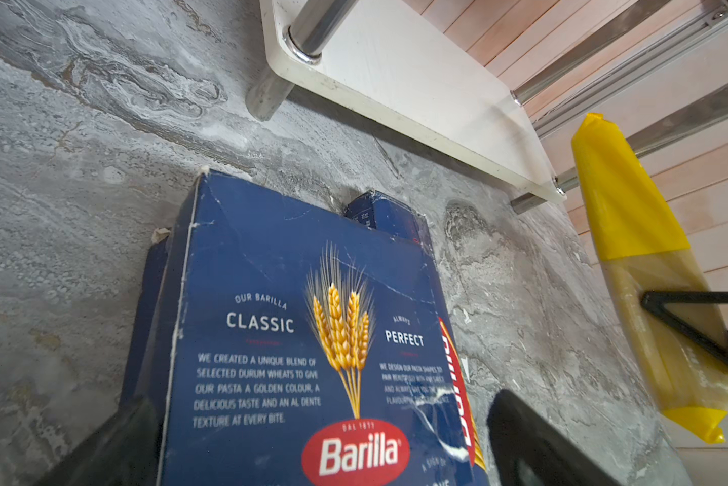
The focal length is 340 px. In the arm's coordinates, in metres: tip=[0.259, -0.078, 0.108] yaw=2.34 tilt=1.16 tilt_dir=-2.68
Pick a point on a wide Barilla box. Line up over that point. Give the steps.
Wide Barilla box: at (293, 351)
Spot straight below the gripper: (272, 423)
Gap right in the image ~ 0.007 m
Gap up in the image ~ 0.022 m
Image right, in the arm's axes = (cos(yaw), sin(yaw)) = (cos(2.34), sin(2.34)) = (-0.696, 0.718)
Image up, in the arm's axes = (-sin(yaw), cos(yaw)) = (-0.718, -0.696)
Move = gap right * image right + gap up * image up = 0.007 * (-0.696, 0.718) + 0.022 * (-0.718, -0.696) = (-0.021, -0.010) m
New position = tip + move = (0.259, -0.078) + (-0.021, -0.010) = (0.238, -0.088) m
Distance to move = sqrt((-0.021)**2 + (-0.010)**2) = 0.023 m
Lined up to begin with (within 0.02 m)? 0.023 >= 0.02, so no
